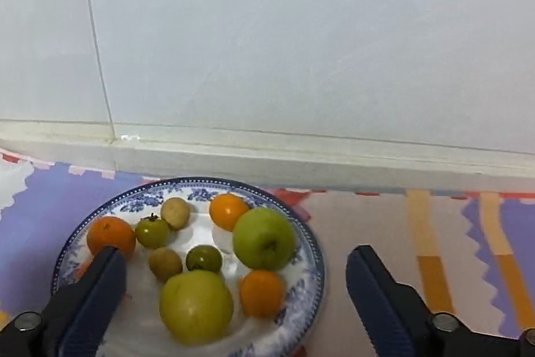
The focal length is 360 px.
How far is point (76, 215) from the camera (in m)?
0.329
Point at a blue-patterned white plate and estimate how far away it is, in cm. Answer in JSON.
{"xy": [139, 356], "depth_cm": 20.4}
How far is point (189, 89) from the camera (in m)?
0.327
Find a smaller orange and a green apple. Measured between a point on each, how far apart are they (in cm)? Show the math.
Smaller orange: pixel (261, 289), depth ≈ 23.0 cm
Green apple: pixel (264, 237), depth ≈ 25.3 cm
Gap in the image plane ≈ 3.2 cm
Depth gap = 25.3 − 23.0 = 2.3 cm
Distance = √(gap in the image plane² + depth gap²) = √(3.2² + 2.3²) = 3.9 cm
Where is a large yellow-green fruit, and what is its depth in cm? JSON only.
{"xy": [197, 304], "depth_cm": 20.2}
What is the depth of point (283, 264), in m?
0.260
